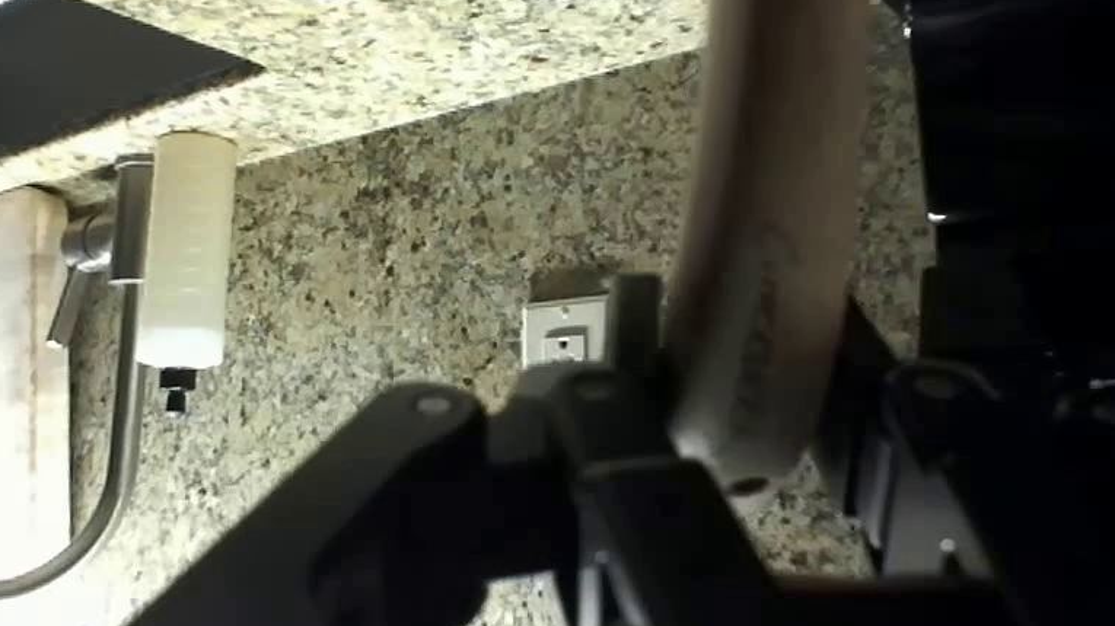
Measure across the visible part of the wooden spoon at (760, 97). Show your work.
True size ≈ 2.0 cm
Opposite edges: (703, 93), (863, 106)
Size in the image = √((863 − 703)² + (106 − 93)²) = 161 px
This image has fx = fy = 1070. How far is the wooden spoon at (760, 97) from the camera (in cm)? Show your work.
Distance from the camera = focal length × true size / size in the image = 1070 × 2.0 / 161 = 13.3 cm
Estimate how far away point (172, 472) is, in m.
0.904
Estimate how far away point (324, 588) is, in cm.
9.4
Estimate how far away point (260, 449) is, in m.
0.838
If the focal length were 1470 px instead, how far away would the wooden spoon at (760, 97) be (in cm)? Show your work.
Distance from the camera = focal length × true size / size in the image = 1470 × 2.0 / 161 = 18.3 cm
